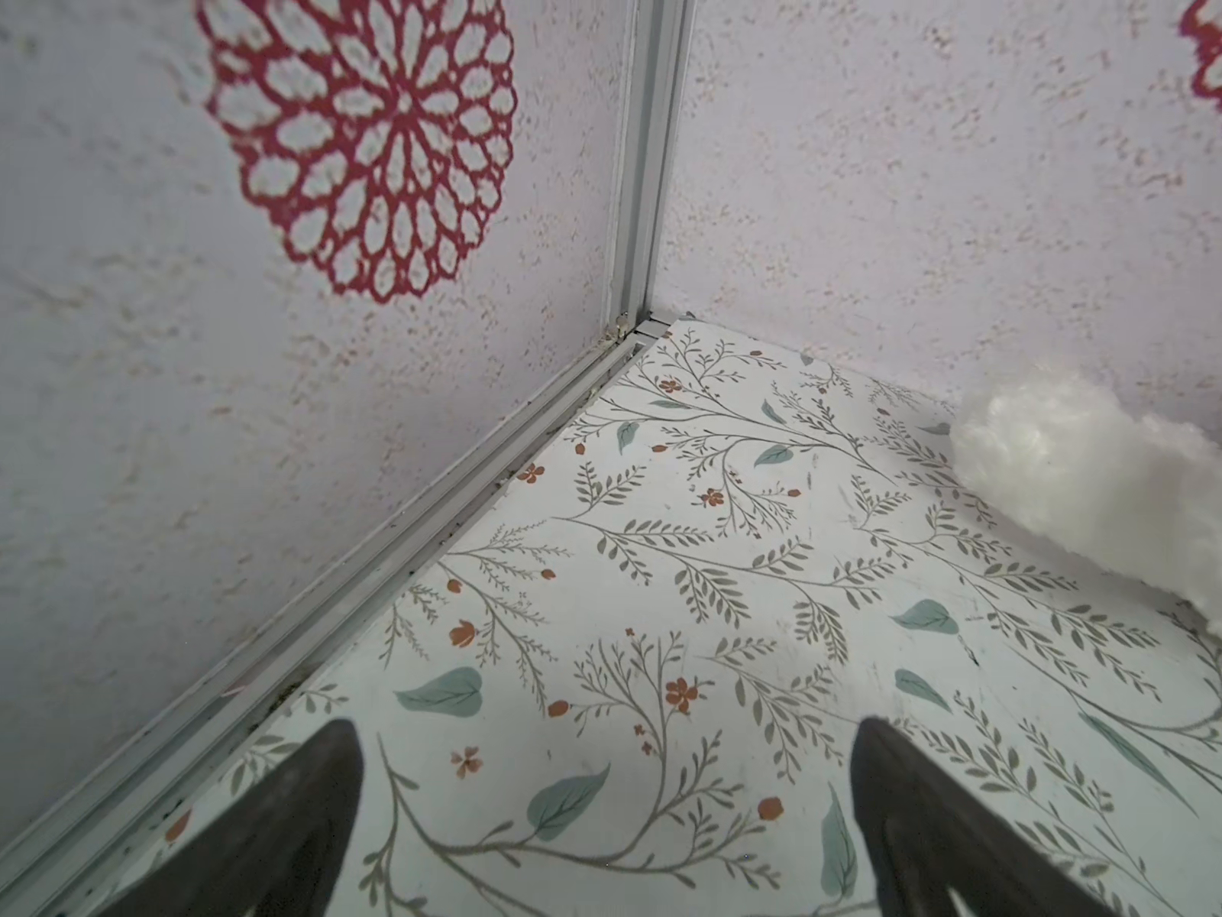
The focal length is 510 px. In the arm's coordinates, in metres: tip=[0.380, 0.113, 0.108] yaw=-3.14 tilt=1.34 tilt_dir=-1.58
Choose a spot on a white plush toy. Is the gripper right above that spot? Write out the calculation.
White plush toy: at (1058, 460)
Where the gripper would land: (591, 893)
Offset right in the image ≈ 0.205 m
Offset up in the image ≈ 0.136 m
Image right, in the arm's axes = (cos(yaw), sin(yaw)) = (cos(-3.14), sin(-3.14)) = (-1.000, -0.002)
Image up, in the arm's axes = (-sin(yaw), cos(yaw)) = (0.002, -1.000)
Move = offset right · image right + offset up · image up = 0.205 · (-1.000, -0.002) + 0.136 · (0.002, -1.000) = (-0.205, -0.136) m
New position = tip + move = (0.380, 0.113) + (-0.205, -0.136) = (0.175, -0.023) m
Distance to move = √((-0.205)² + (-0.136)²) = 0.246 m
Lined up (within 0.02 m)? 0.246 ≥ 0.02, so no
